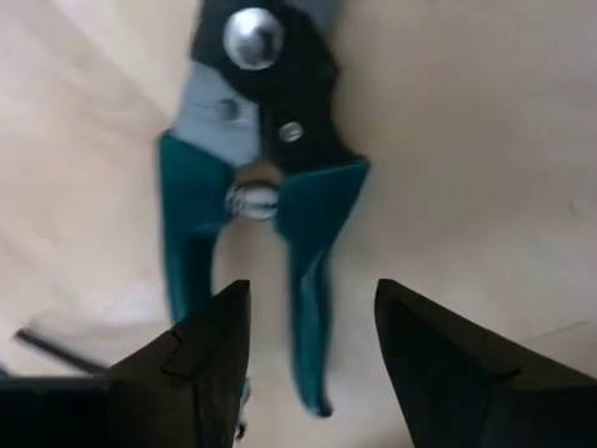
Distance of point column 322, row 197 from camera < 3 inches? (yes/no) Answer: no
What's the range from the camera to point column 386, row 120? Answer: 10.4 centimeters
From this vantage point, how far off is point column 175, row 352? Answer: 6.4 centimeters
